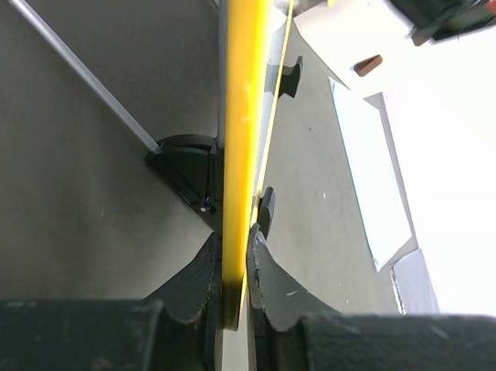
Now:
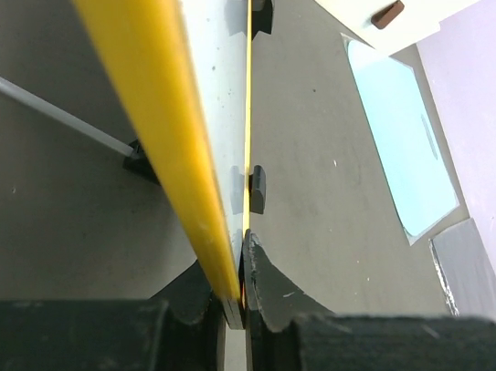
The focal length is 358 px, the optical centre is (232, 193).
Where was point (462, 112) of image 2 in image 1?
[416, 152]
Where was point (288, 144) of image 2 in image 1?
[291, 177]
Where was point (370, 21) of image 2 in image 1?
[353, 69]
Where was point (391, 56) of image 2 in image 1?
[364, 99]
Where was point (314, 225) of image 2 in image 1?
[310, 251]
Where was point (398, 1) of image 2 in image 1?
[378, 55]
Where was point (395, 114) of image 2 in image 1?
[367, 151]
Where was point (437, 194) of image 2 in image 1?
[395, 225]
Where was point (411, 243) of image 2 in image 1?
[378, 270]
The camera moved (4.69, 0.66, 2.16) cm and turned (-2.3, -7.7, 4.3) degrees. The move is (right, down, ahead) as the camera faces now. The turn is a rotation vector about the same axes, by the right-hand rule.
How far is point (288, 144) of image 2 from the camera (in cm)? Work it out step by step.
Same point in image 1: (291, 177)
Lens distortion: small
Corrected for the turn = (291, 177) rotated by (2.3, 7.7, -4.3) degrees = (340, 155)
Disparity in x = 340 − 288 = 52 px
Pixels from centre = 340 − 232 = 108 px
Depth = (focal length × move right − pixels from centre × move ahead) ÷ disparity = (358 × 4.69 − 108 × 2.16) ÷ 52 = (1679.02 − 233.28) ÷ 52 = 1445.74 ÷ 52 = 27.8 cm
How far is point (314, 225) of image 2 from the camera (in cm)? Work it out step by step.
Same point in image 1: (310, 251)
Lens distortion: small
Corrected for the turn = (310, 251) rotated by (2.3, 7.7, -4.3) degrees = (365, 230)
Disparity in x = 365 − 314 = 51 px
Pixels from centre = 365 − 232 = 133 px
Depth = (focal length × move right − pixels from centre × move ahead) ÷ disparity = (358 × 4.69 − 133 × 2.16) ÷ 51 = (1679.02 − 287.28) ÷ 51 = 1391.74 ÷ 51 = 27.3 cm
